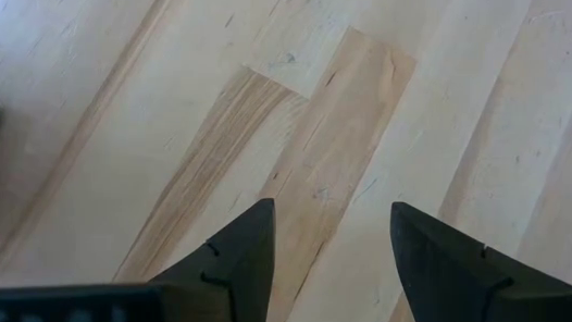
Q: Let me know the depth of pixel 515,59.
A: Approximately 19 cm.
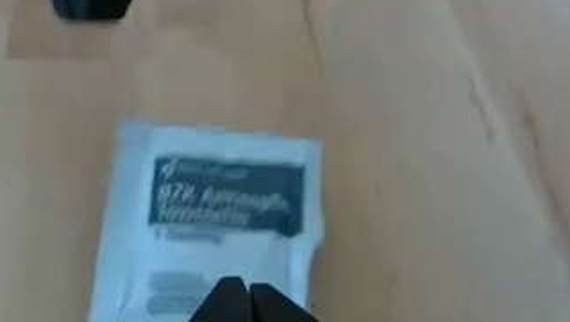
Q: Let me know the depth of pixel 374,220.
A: Approximately 14 cm.
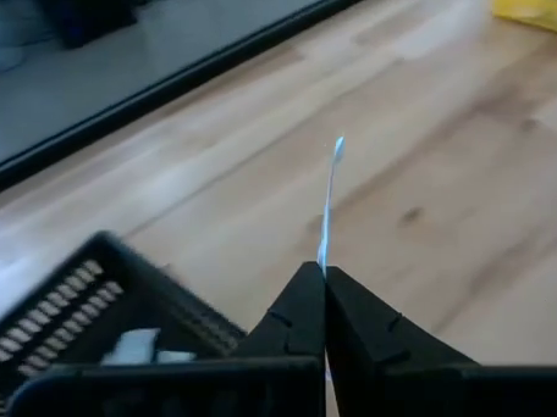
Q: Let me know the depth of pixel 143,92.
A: Approximately 42 cm.
